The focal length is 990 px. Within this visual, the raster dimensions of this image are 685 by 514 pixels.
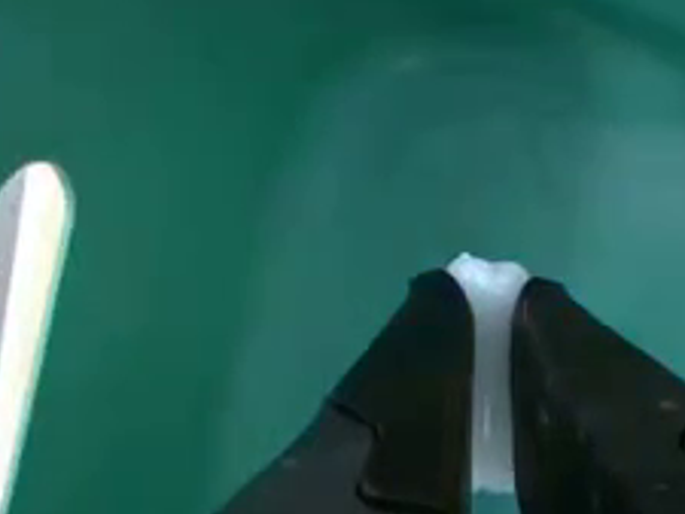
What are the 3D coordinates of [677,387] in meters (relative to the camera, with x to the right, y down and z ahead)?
(0.027, 0.010, 0.079)

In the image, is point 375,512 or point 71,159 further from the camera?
point 71,159

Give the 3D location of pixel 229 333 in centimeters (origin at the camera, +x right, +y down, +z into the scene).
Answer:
(-1.8, 1.2, 16.3)

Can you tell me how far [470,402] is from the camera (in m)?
0.079

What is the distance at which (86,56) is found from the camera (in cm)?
11.5

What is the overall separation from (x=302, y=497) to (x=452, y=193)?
10.2cm

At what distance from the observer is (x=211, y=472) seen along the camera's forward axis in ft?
0.541

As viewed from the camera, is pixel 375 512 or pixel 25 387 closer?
pixel 375 512

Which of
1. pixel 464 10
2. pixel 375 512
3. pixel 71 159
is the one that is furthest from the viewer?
pixel 464 10

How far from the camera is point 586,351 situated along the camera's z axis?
0.086 meters

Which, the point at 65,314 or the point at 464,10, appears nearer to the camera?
the point at 65,314

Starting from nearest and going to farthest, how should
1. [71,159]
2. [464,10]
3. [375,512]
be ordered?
[375,512]
[71,159]
[464,10]

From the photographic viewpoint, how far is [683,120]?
15.1 centimetres

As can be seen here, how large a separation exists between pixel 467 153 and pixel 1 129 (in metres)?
0.077

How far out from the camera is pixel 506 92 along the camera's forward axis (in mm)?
158

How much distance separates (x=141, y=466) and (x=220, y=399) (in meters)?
0.019

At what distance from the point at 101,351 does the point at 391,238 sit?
0.167 feet

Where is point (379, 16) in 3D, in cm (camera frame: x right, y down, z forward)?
(0.6, -3.8, 15.2)

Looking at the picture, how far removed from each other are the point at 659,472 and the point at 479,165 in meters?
0.098

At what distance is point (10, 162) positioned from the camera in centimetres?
11.1

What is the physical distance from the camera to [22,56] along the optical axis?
10.7 centimetres

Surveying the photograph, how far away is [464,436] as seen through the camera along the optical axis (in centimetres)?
7.2
